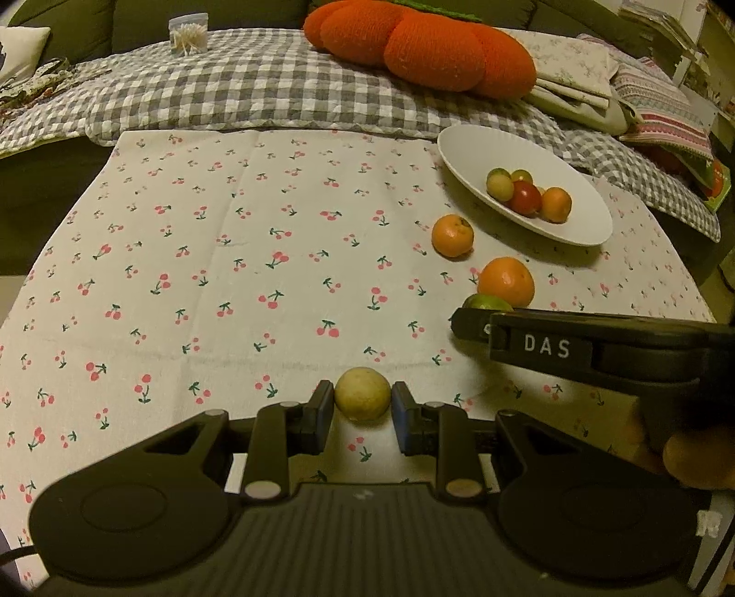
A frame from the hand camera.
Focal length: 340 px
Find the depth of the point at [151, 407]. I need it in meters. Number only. 0.161
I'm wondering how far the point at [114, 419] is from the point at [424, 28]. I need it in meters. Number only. 0.483
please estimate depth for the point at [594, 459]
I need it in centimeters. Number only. 6.0
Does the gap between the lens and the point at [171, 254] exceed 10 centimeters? yes
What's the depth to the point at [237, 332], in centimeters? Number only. 20.0
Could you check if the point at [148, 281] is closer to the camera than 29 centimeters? yes
